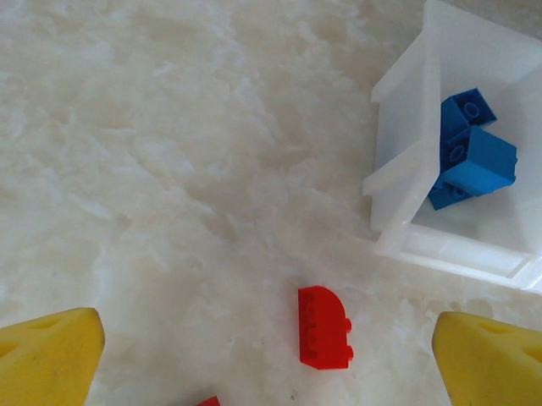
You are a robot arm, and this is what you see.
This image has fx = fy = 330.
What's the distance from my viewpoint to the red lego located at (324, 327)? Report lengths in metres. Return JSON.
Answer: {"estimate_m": 0.20}
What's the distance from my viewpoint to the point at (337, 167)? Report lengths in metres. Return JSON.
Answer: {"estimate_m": 0.27}
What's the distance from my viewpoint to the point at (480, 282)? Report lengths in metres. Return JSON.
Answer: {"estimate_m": 0.27}
